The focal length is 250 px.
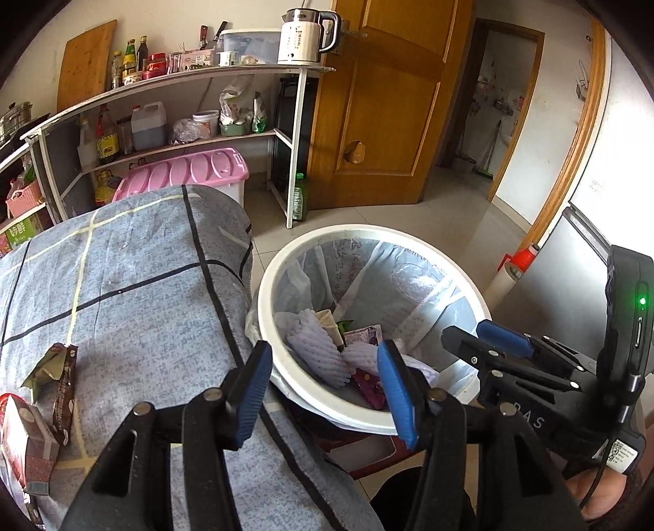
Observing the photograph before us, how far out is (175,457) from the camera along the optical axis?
0.372 ft

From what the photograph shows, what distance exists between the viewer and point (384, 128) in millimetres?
1061

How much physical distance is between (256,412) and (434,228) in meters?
1.52

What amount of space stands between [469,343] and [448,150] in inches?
116.64

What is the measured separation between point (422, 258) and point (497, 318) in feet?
1.78

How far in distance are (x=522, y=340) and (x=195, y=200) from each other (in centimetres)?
41.3

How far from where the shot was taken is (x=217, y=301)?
20.6 cm

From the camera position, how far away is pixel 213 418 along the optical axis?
6.4 centimetres

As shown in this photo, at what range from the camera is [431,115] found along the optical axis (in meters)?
1.06

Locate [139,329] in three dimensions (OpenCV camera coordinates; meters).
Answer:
(-0.156, 0.041, 0.169)

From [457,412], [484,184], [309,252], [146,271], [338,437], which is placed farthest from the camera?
[484,184]

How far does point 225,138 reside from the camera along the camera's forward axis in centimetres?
93.6

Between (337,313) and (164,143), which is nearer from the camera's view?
(337,313)

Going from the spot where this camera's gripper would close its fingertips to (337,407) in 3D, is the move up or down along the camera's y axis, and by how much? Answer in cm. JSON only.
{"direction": "down", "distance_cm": 5.1}

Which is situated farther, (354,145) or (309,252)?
(354,145)

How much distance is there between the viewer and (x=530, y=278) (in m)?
0.51

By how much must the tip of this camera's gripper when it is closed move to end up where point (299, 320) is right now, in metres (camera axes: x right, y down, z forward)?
(-0.024, 0.005, 0.117)

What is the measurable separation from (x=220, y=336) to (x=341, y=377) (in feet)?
0.51

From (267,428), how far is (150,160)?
124.8 centimetres

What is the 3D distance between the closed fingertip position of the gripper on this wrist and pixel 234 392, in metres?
0.06

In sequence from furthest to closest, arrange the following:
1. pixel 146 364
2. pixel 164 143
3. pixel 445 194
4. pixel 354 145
pixel 445 194 > pixel 354 145 > pixel 164 143 > pixel 146 364

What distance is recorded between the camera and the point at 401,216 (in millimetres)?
1401

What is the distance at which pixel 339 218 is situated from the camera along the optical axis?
1.27m

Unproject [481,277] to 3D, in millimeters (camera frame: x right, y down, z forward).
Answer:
(829, -17, 1133)

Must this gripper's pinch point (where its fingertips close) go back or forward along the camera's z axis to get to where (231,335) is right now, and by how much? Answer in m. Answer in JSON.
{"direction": "forward", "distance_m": 0.054}

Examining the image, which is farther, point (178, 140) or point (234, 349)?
point (178, 140)

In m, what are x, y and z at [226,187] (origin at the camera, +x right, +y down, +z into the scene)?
(-0.340, -0.327, 0.796)
